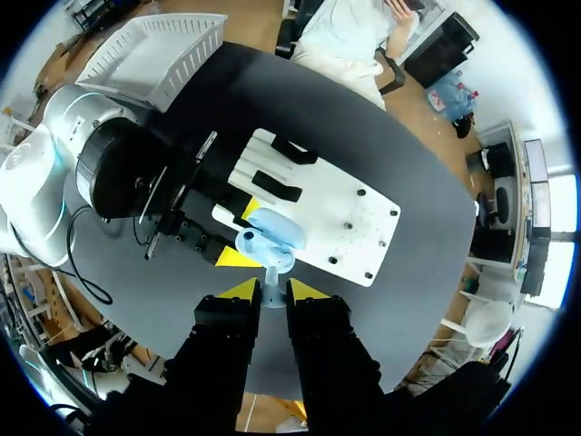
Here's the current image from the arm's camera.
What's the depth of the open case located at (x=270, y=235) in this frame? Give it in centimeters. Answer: Around 14 centimeters.
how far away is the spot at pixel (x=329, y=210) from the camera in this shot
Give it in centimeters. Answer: Around 30 centimeters.
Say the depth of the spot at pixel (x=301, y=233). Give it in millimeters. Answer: Around 139 millimeters.
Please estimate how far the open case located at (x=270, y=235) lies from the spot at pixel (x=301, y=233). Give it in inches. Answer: Around 1 inch.
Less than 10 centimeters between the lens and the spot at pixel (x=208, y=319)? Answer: Yes.
